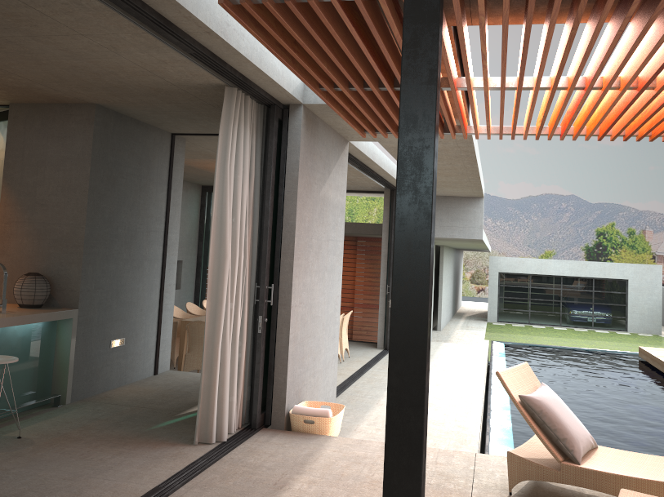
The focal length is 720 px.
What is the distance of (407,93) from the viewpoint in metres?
2.39

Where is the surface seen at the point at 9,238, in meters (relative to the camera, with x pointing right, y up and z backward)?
(-3.28, 0.10, -7.29)

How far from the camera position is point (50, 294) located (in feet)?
23.5

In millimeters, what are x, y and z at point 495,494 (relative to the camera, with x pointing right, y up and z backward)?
(1126, -1693, -5190)

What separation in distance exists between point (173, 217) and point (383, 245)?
6.50 metres

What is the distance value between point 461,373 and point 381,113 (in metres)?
7.32

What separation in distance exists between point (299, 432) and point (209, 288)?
1622mm

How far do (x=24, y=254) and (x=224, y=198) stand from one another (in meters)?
2.58

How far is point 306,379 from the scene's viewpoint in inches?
288

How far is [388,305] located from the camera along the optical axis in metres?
14.7

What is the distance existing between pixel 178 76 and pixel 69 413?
325cm

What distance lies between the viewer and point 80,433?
6.03 metres

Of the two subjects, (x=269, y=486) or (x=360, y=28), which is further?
(x=269, y=486)

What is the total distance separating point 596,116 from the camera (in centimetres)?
598

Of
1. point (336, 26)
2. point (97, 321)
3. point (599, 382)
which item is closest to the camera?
point (336, 26)

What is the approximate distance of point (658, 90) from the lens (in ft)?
15.4

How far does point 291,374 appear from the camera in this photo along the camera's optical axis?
6775mm

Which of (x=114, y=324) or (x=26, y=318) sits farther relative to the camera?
(x=114, y=324)

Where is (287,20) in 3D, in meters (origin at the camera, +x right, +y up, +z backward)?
(-0.23, 1.18, -3.65)

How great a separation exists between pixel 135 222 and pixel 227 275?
2545mm

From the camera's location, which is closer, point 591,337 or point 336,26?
point 336,26

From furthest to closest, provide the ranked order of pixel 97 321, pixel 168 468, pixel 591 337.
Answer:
pixel 591 337
pixel 97 321
pixel 168 468

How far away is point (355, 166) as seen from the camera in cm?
1131
